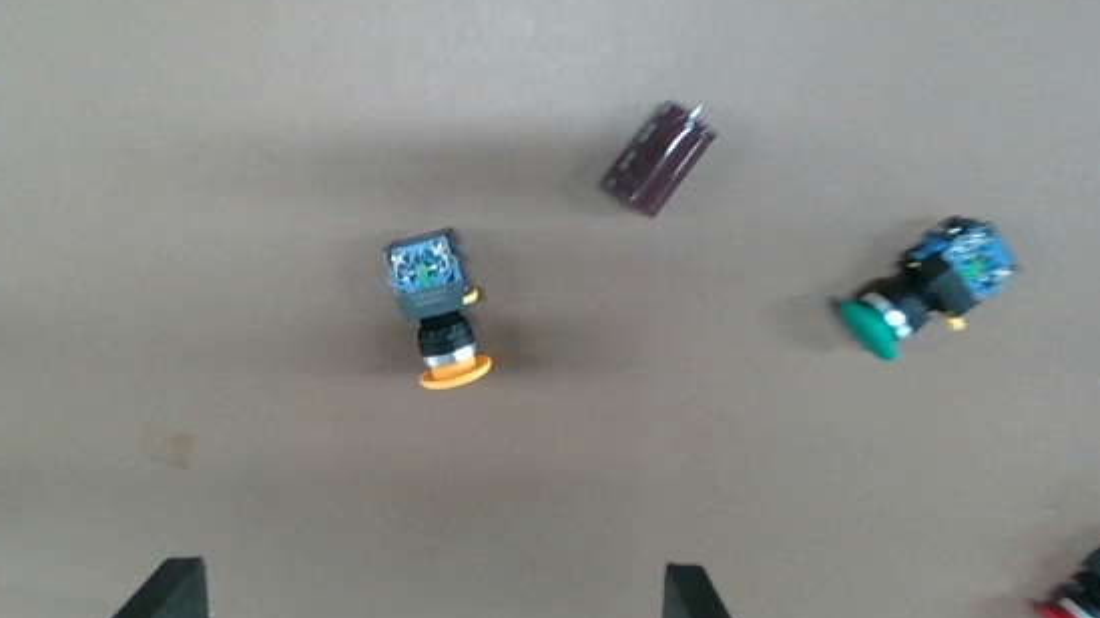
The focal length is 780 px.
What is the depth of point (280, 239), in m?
0.416
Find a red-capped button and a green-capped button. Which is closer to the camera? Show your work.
Red-capped button: at (1090, 586), depth: about 44.0 cm
Green-capped button: at (908, 295), depth: about 38.8 cm
Compare the depths: 38.8 < 44.0
Closer to the camera: green-capped button
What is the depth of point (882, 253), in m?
0.405
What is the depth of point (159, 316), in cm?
43.0
